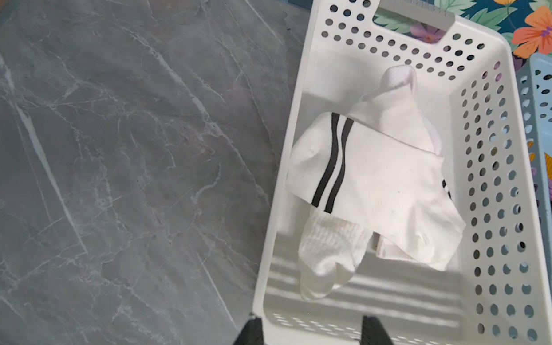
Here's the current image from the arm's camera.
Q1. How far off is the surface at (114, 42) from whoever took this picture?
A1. About 12.3 in

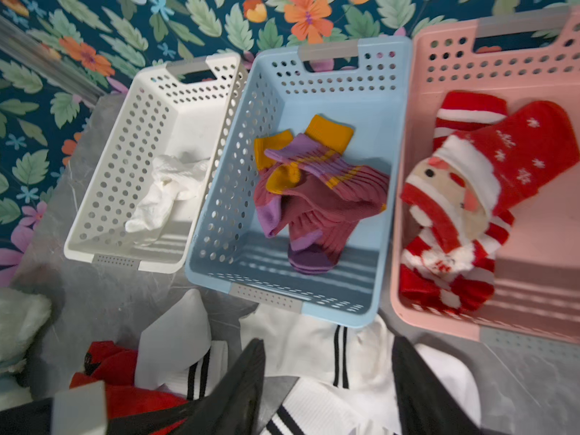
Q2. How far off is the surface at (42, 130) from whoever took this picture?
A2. About 24.1 in

